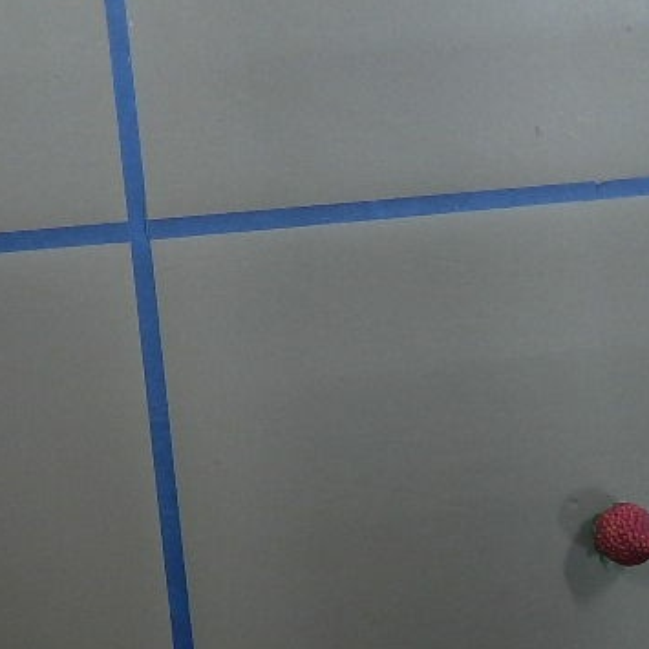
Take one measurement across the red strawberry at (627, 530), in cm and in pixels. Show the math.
Actual size: about 3.0 cm
Opposite edges: (627, 503), (627, 565)
Apparent size = 565 - 503 = 62 px
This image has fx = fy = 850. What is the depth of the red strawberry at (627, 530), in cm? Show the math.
Depth = focal length * actual size / apparent size = 850 * 3.0 / 62 = 41.1 cm
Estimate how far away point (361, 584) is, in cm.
43.0
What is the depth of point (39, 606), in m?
0.42
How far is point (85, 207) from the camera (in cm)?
41.8
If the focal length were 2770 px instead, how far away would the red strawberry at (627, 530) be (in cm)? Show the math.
Depth = focal length * actual size / apparent size = 2770 * 3.0 / 62 = 134.0 cm
